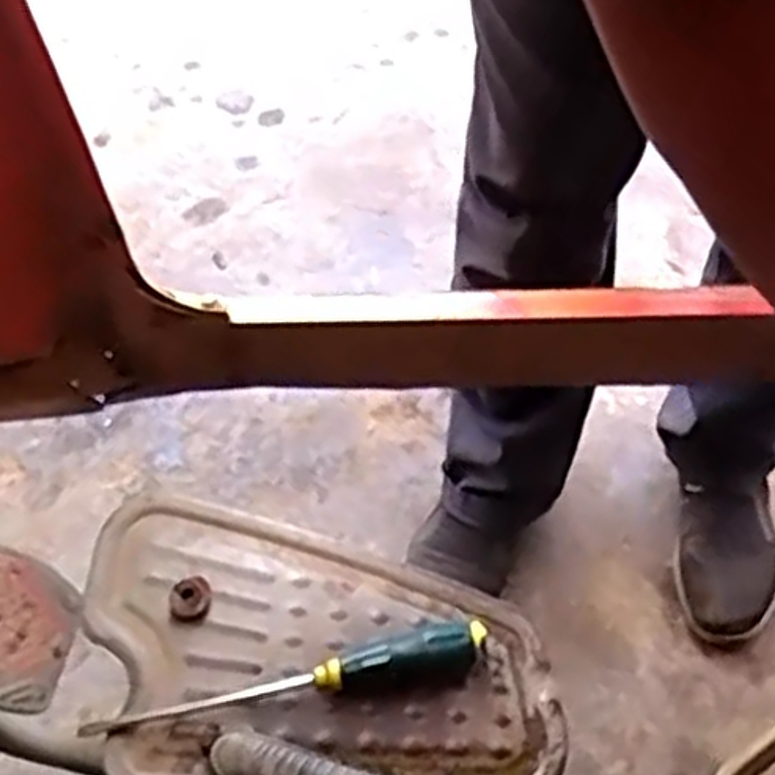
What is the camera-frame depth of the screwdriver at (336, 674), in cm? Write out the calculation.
Opposite edges: (82, 725), (483, 651)
Real span across the view ≈ 25.5 cm
Span in the image = √((483 − 82)² + (725 − 651)²) = 408 px
Focal length ≈ 1070 px
Distance = focal length × real span ÷ span in the image = 1070 × 25.5 ÷ 408 = 66.9 cm
